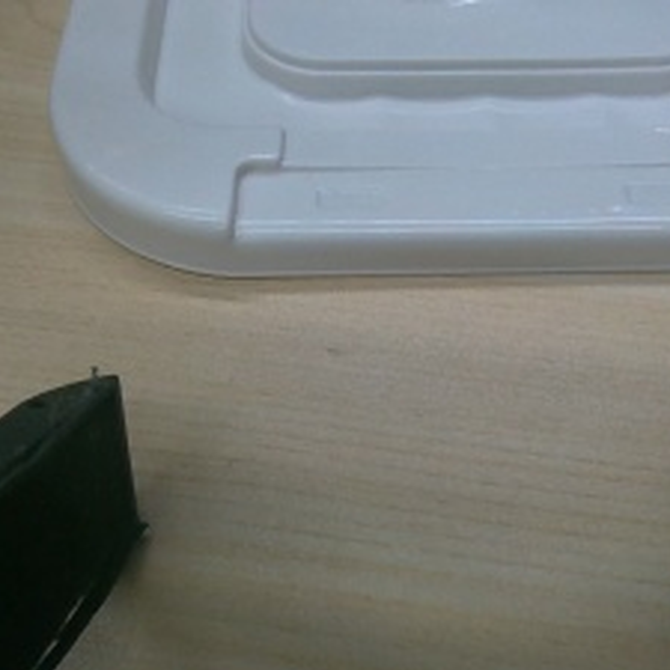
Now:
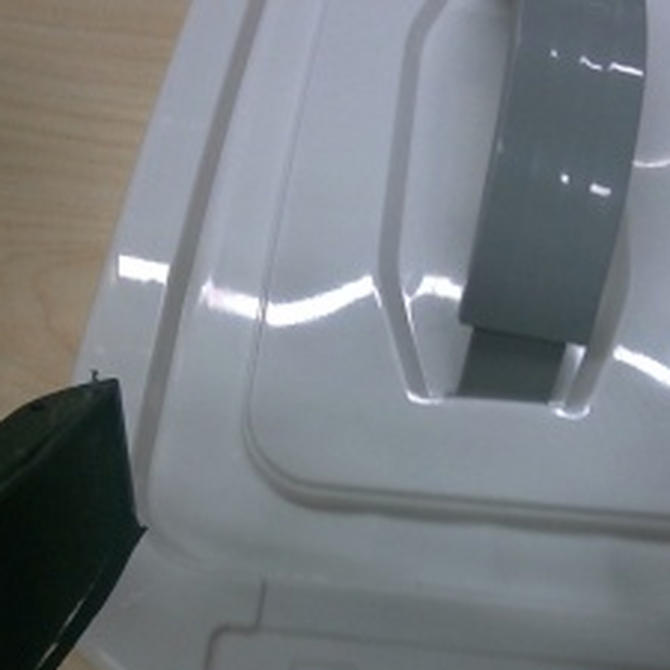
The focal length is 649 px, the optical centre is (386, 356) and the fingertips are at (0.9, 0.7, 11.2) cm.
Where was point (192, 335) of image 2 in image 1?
out of view
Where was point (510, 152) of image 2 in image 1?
out of view
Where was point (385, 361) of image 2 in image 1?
out of view
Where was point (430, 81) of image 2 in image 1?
out of view
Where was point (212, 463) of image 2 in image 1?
[216, 73]
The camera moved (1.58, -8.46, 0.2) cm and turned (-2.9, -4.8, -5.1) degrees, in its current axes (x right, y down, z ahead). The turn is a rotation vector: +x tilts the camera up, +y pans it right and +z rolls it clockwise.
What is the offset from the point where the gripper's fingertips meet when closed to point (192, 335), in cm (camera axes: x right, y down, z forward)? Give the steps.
Match in image 1: out of view, so can't triangulate
Estimated depth: about 13.4 cm
Right of the camera = (x - centre x) * depth / focal length = (192 - 386) * 13.4 / 649 = -4.0 cm
Down from the camera = (y - centre y) * depth / focal length = (335 - 356) * 13.4 / 649 = -0.4 cm
From the fingertips = (right, down, depth) - fingertips = (-4.0, -0.4, 13.4) - (0.9, 0.7, 11.2) = (-4.9, -1.1, 2.2) cm
Between the fingers? no
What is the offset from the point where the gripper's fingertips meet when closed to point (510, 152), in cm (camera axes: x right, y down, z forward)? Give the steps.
Match in image 1: out of view, so can't triangulate
Estimated depth: about 10.9 cm
Right of the camera = (x - centre x) * depth / focal length = (510 - 386) * 10.9 / 649 = 2.1 cm
Down from the camera = (y - centre y) * depth / focal length = (152 - 356) * 10.9 / 649 = -3.4 cm
From the fingertips = (right, down, depth) - fingertips = (2.1, -3.4, 10.9) - (0.9, 0.7, 11.2) = (1.2, -4.1, -0.3) cm
Between the fingers? no
